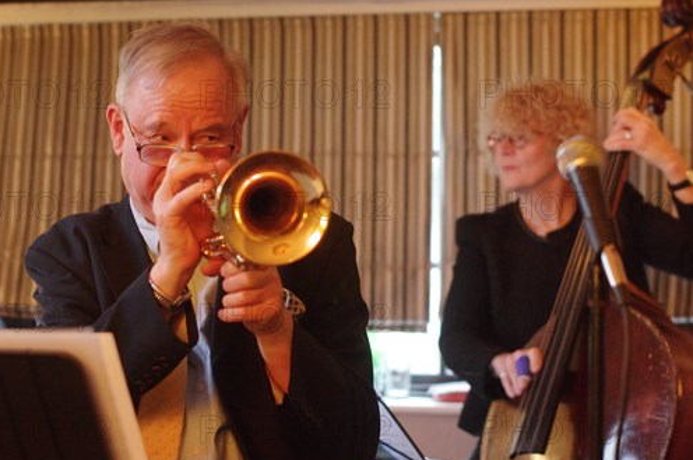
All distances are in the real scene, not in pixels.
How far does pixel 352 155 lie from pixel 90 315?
91.3 inches

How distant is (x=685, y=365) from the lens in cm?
227

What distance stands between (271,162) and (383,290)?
245 centimetres

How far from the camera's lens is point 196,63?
188cm

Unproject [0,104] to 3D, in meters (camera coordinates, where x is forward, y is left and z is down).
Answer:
(4.33, 1.42, -0.52)

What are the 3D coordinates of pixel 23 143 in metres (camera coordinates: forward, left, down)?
(4.30, 1.32, -0.35)

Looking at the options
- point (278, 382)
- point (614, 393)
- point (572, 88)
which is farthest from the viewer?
point (572, 88)

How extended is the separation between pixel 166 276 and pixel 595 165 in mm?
846

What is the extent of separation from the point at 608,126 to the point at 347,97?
100 centimetres

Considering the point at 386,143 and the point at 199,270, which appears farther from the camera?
the point at 386,143

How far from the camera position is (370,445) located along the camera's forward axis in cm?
186

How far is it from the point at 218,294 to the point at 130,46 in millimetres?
482

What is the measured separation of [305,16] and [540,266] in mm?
1610

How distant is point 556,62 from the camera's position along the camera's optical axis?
4.03m

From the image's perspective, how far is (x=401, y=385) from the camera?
4.11m

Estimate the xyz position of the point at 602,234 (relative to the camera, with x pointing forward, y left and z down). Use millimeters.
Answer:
(1959, -476, 8)

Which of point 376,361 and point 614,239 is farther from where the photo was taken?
point 376,361

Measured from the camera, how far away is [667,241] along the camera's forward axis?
3.05 meters

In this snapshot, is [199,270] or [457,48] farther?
[457,48]

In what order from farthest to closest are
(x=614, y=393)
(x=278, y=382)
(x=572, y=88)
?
(x=572, y=88) → (x=614, y=393) → (x=278, y=382)

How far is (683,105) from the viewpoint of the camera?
12.9 feet

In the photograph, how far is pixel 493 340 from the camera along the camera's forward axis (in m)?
3.10

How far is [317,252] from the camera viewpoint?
6.52 ft
